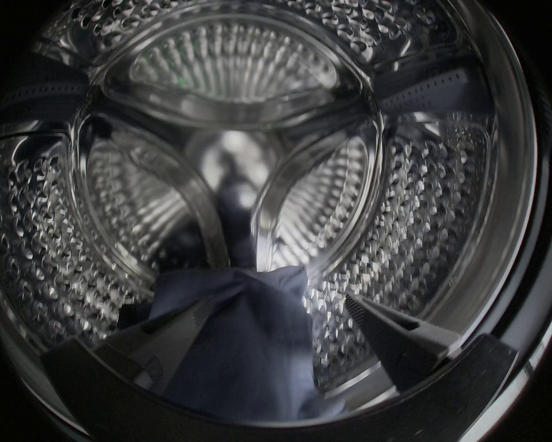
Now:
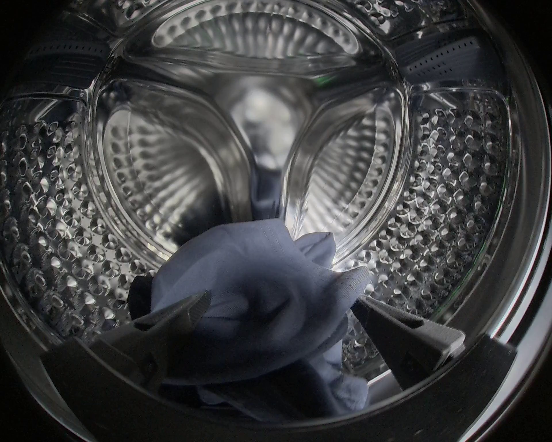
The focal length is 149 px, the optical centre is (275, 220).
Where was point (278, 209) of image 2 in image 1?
[250, 243]
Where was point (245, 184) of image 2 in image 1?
[217, 221]
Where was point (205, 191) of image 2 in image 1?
[182, 225]
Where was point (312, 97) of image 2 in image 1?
[285, 137]
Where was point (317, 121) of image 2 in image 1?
[288, 160]
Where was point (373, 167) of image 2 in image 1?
[345, 194]
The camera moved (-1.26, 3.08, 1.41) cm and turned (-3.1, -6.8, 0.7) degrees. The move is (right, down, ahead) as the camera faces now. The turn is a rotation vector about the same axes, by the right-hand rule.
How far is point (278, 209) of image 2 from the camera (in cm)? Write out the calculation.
Match in image 1: (250, 243)
Lens distortion: small
Without the rotation = (250, 243) rotated by (3.1, 6.8, -0.7) degrees = (268, 235)
Disparity in y = 235 − 209 = 26 px
Pixels from centre = 235 − 220 = 15 px
Depth = (focal length × move down − pixels from centre × move ahead) ÷ disparity = (149 × 3.08 − 15 × 1.41) ÷ 26 = (458.92 − 21.15) ÷ 26 = 437.77 ÷ 26 = 16.8 cm
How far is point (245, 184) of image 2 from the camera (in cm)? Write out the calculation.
Match in image 1: (217, 221)
Lens distortion: small
Without the rotation = (217, 221) rotated by (3.1, 6.8, -0.7) degrees = (236, 214)
Disparity in y = 214 − 184 = 30 px
Pixels from centre = 214 − 220 = -6 px
Depth = (focal length × move down − pixels from centre × move ahead) ÷ disparity = (149 × 3.08 − (-6) × 1.41) ÷ 30 = (458.92 − (-8.46)) ÷ 30 = 467.38 ÷ 30 = 15.6 cm
